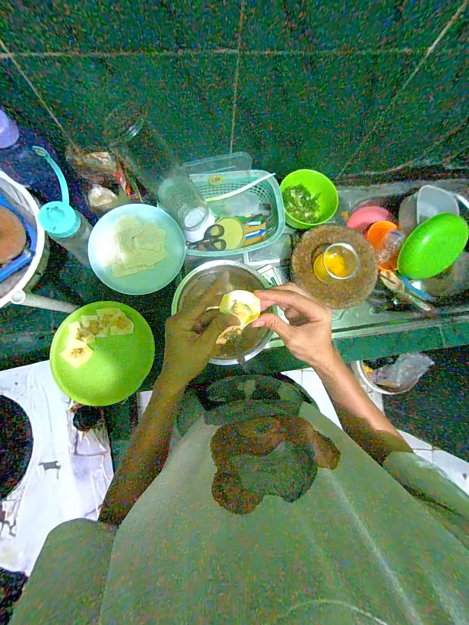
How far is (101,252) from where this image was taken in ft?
1.46

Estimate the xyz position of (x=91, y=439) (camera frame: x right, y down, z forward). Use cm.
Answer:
(-32.7, 29.0, 53.5)

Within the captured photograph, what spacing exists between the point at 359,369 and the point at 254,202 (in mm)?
887

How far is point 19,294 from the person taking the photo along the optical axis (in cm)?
40.0

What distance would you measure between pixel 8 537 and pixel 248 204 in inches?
34.62

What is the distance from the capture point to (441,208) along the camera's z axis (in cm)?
72.0

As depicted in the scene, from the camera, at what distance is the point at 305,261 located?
57.8 centimetres

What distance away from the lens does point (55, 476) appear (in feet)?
1.59

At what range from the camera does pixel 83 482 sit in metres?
0.51

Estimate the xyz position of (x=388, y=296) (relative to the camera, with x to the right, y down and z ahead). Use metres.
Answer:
(0.449, -0.047, 0.681)

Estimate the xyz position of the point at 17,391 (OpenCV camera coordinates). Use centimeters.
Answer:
(-46.6, 17.0, 50.2)

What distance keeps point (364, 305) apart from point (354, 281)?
3.50 inches

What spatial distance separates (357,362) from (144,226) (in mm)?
1026

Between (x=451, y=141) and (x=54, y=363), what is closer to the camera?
(x=54, y=363)

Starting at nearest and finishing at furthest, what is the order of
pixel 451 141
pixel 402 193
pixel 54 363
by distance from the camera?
pixel 54 363, pixel 451 141, pixel 402 193

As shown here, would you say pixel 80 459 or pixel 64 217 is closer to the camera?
pixel 64 217

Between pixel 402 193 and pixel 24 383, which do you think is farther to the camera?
pixel 402 193

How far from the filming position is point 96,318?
19.60 inches

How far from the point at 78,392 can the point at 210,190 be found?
20.75 inches

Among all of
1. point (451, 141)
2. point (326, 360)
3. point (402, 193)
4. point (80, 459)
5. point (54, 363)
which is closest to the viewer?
point (326, 360)

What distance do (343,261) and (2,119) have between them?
0.68 m

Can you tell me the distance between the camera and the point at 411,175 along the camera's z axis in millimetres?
653

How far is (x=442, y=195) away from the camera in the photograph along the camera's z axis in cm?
70.3
